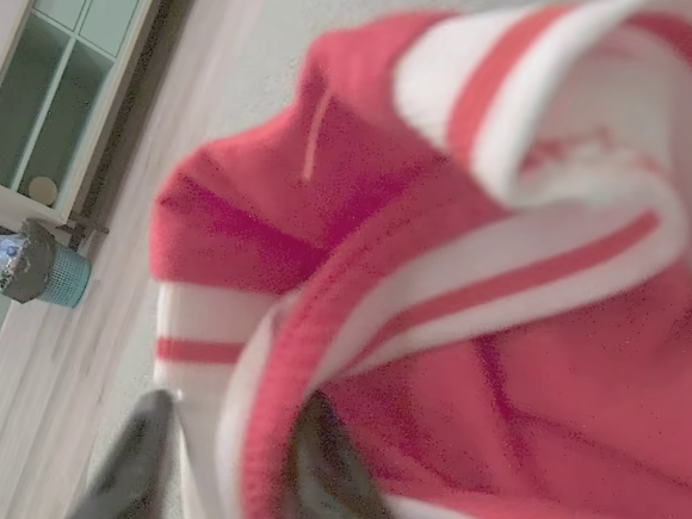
[INFO] depth to the point at 99,185 (feet): 7.0
[INFO] the point at 44,241 z-depth (feet): 5.8
[INFO] the point at 155,133 depth from viewpoint (feet): 6.2
[INFO] camera-nearest of the point at 196,92 and the point at 38,344: point at 196,92
[INFO] point-to-point distance the point at 214,28–the point at 44,241 (feet): 2.7
